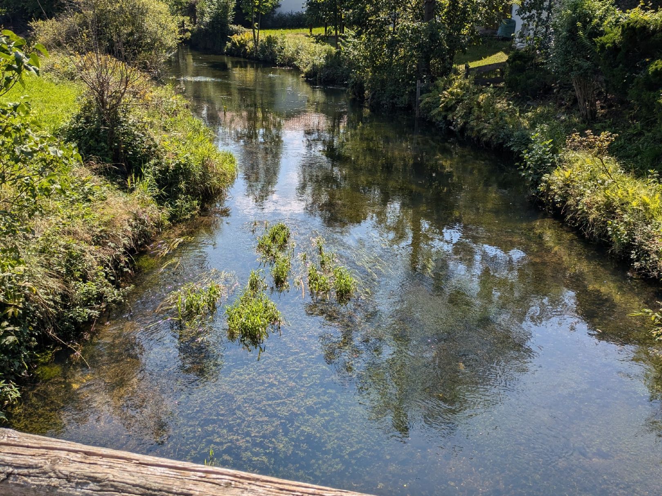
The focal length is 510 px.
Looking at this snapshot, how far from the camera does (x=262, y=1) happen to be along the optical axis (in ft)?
150

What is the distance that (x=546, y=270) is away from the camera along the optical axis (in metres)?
10.2

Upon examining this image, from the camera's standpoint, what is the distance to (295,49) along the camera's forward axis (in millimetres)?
38844

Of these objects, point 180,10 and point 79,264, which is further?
point 180,10

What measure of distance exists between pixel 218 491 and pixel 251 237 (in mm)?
8033

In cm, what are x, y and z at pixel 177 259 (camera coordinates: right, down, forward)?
(-298, 21, 990)

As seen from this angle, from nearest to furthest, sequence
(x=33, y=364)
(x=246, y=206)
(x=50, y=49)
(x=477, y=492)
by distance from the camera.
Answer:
(x=477, y=492), (x=33, y=364), (x=246, y=206), (x=50, y=49)

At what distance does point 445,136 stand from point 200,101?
1209 cm

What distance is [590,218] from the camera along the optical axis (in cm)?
1107

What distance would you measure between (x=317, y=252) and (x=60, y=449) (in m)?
7.19

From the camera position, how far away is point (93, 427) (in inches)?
229

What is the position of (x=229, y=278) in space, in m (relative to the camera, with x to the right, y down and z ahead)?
(-1.84, 0.55, 9.23)

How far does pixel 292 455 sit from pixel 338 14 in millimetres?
33076

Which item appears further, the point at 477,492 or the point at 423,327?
the point at 423,327

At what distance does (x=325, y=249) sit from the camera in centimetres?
1057

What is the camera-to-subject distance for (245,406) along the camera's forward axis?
6344mm

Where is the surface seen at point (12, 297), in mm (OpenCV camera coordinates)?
(-3945, 617, 6328)

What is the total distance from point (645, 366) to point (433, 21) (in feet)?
61.1

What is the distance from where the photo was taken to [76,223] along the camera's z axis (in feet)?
27.1

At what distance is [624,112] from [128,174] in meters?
14.4

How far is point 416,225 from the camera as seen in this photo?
1232 centimetres

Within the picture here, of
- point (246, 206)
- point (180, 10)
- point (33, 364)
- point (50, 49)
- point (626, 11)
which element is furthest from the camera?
point (180, 10)

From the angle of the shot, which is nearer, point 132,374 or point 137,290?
point 132,374
